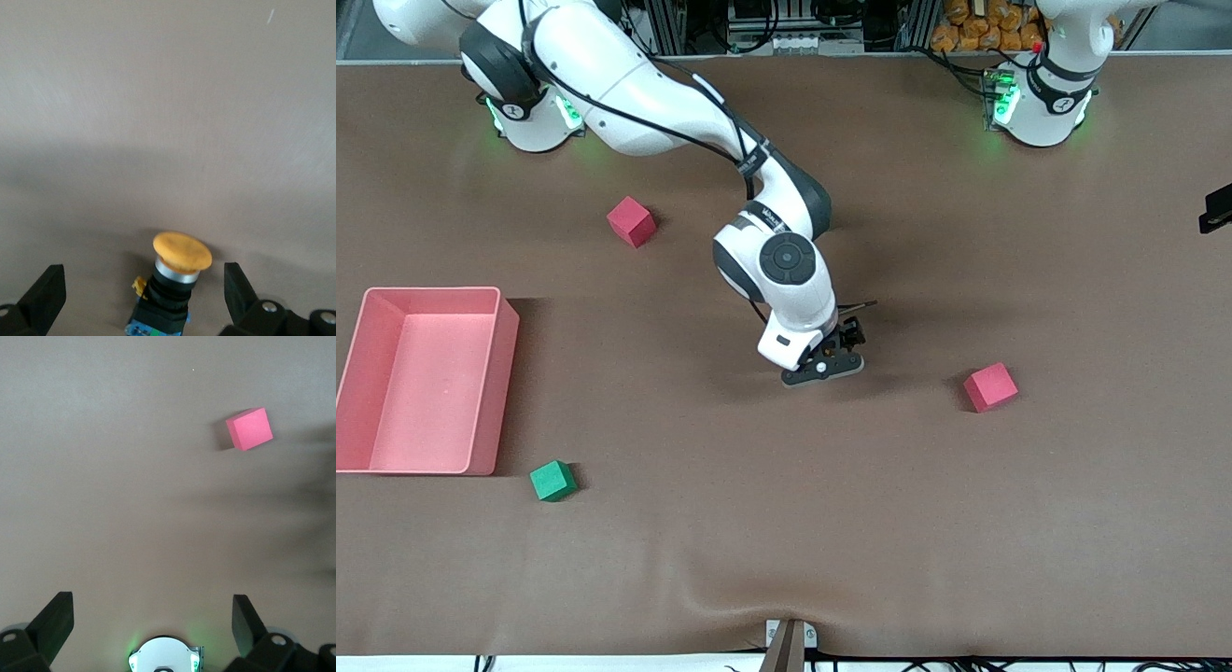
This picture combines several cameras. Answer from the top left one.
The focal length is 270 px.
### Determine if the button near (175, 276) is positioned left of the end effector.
no

